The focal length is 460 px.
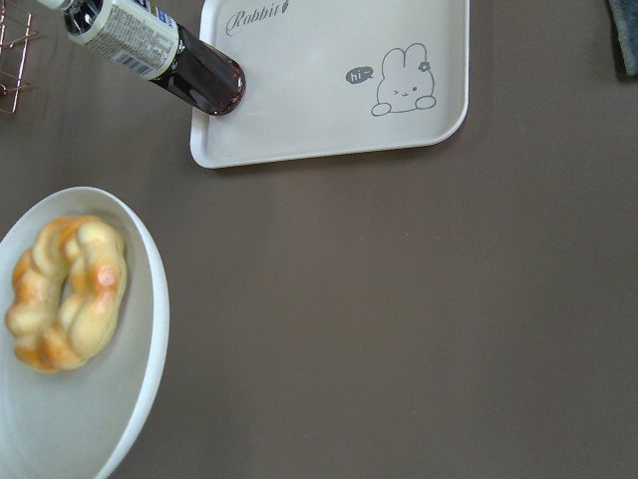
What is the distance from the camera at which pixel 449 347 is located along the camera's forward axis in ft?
1.205

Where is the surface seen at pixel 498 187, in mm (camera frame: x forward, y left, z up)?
(364, -141, 40)

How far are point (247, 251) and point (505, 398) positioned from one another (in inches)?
10.80

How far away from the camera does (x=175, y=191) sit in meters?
0.542

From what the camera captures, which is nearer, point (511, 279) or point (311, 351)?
point (511, 279)

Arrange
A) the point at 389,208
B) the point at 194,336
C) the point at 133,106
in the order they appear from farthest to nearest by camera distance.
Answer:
the point at 133,106 → the point at 194,336 → the point at 389,208

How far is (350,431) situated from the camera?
0.399 m

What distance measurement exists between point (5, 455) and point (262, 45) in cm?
43.5

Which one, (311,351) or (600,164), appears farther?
(311,351)

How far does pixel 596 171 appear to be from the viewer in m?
0.332

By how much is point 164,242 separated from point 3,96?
490 mm

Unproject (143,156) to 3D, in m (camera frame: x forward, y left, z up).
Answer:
(0.580, 0.223, 0.103)

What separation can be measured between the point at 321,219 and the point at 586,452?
0.903 feet

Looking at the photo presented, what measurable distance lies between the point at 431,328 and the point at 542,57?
231mm

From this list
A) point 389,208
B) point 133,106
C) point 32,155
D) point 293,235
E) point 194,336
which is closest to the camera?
point 389,208

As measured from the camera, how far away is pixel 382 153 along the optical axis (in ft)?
1.369

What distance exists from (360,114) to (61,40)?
550 millimetres

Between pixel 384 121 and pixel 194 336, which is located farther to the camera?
pixel 194 336

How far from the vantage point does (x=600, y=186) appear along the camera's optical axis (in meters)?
0.329

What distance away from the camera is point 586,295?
1.068ft

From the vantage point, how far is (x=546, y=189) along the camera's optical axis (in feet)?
1.138

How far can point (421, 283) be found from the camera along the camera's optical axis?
15.14 inches

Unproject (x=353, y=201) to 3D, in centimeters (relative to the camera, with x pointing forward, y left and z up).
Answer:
(42.6, -3.1, 3.4)
